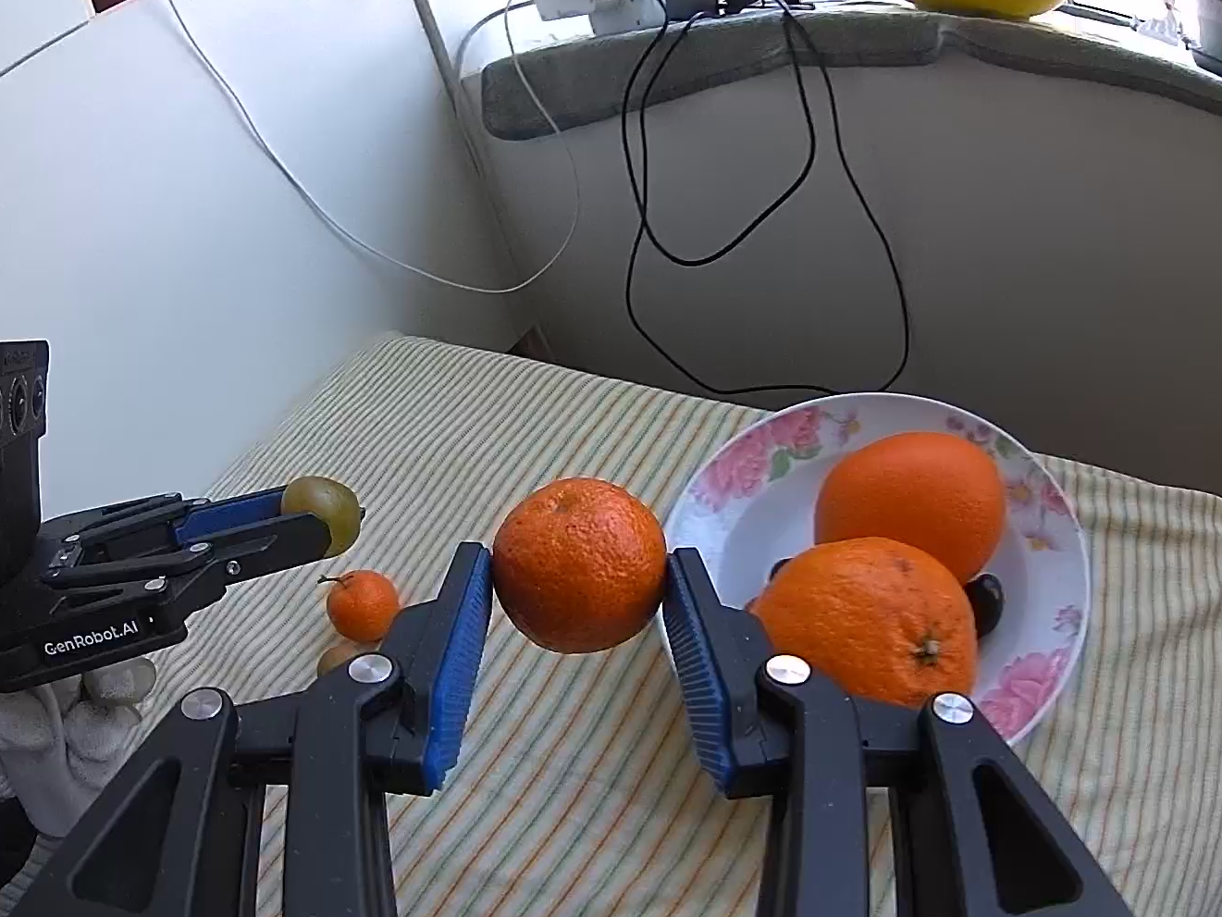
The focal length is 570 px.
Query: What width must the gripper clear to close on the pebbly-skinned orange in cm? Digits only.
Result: 3.5
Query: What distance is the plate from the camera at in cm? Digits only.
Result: 24.9
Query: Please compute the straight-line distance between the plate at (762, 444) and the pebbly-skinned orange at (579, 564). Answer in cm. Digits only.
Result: 16.8
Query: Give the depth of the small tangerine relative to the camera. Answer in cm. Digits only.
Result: 25.2
